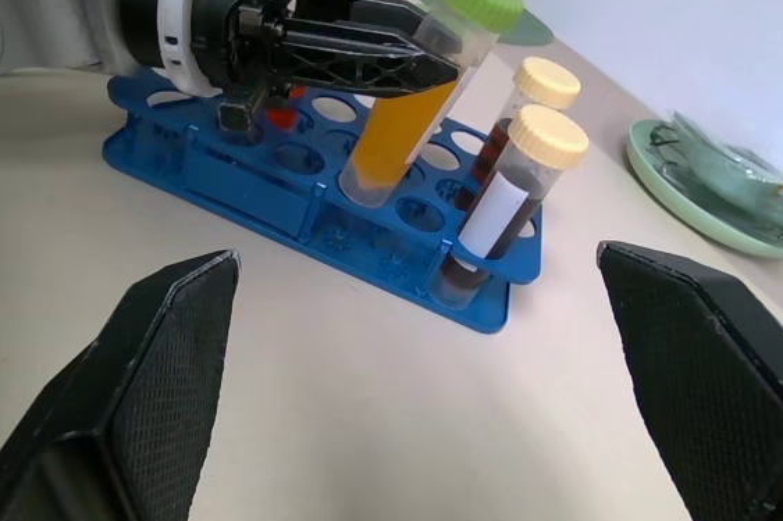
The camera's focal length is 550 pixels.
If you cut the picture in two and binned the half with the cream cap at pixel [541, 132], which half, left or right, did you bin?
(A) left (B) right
B
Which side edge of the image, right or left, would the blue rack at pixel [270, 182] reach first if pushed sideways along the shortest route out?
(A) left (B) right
A
